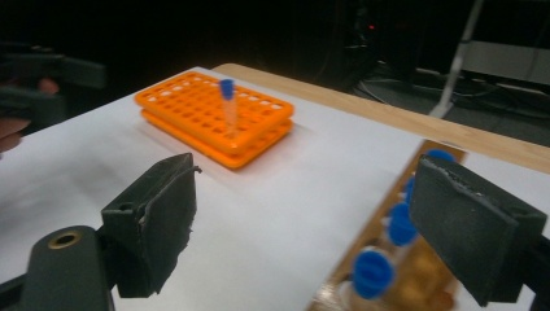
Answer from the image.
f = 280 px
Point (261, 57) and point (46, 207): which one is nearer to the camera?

point (46, 207)

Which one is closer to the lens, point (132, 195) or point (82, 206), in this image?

point (132, 195)

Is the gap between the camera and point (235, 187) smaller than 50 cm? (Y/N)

Y

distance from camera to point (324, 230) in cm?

28.4 cm

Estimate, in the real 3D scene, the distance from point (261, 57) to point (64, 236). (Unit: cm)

177.8 cm

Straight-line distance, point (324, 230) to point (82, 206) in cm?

28.3 cm

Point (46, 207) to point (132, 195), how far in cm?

36.0 cm

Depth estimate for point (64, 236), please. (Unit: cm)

6.1 cm

